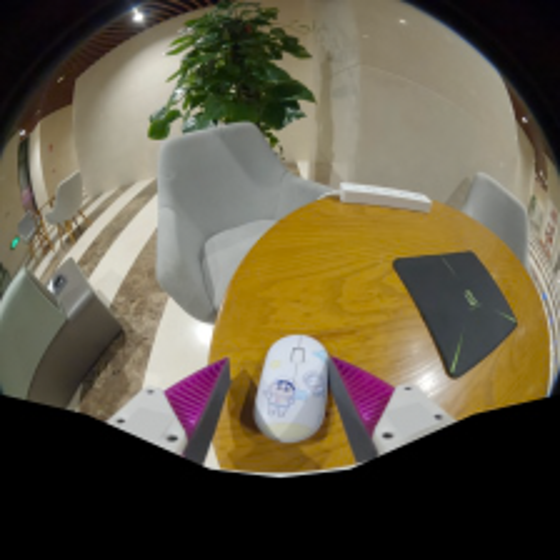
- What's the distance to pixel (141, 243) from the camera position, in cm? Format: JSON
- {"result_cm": 170.7}
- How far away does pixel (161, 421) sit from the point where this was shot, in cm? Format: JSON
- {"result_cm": 7.0}
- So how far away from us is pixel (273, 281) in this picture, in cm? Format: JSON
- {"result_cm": 28.2}
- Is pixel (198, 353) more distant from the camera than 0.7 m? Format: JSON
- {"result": true}
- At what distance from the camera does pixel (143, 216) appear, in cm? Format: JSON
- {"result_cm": 207.9}
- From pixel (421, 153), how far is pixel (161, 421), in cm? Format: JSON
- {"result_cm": 114.2}
